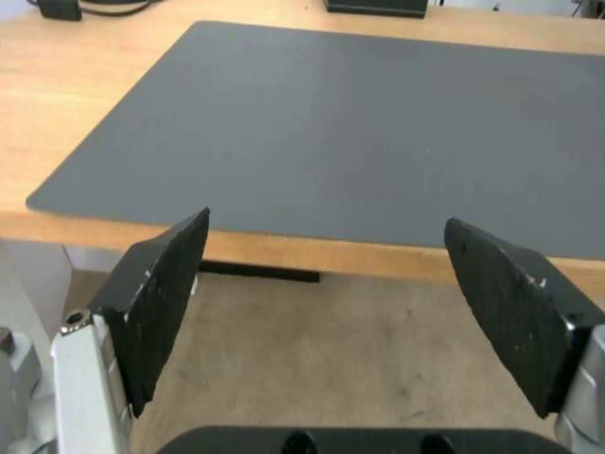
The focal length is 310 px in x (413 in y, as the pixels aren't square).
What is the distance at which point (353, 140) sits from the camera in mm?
282

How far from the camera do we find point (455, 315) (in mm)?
1095

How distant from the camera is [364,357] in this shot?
976 mm

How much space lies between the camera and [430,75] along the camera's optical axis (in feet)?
1.302

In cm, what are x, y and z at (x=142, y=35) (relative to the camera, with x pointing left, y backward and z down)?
(22.4, -43.6, -20.7)

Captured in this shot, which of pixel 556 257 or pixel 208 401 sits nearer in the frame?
pixel 556 257

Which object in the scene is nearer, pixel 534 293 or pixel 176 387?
pixel 534 293

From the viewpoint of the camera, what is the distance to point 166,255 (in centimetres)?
9.6

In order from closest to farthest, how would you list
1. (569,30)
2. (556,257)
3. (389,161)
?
(556,257) → (389,161) → (569,30)

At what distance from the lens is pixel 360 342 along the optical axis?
39.75 inches

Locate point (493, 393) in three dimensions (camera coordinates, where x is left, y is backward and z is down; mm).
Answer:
(-594, -927, 378)

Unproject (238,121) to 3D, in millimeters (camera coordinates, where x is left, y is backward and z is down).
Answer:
(58, -291, -76)

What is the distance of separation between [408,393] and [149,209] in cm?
90.6

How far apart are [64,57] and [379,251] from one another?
0.408 meters

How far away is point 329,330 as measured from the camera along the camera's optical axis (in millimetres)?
1030

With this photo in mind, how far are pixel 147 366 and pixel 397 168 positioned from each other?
223 millimetres

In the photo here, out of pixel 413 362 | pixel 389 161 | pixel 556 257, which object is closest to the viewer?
pixel 556 257

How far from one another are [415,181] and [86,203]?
0.243 meters

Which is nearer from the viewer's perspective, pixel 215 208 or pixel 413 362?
pixel 215 208

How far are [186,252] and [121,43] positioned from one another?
412 millimetres

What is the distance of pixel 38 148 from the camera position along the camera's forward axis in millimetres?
246

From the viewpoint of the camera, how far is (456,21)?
0.611 m

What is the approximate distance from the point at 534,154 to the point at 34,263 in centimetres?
121.1
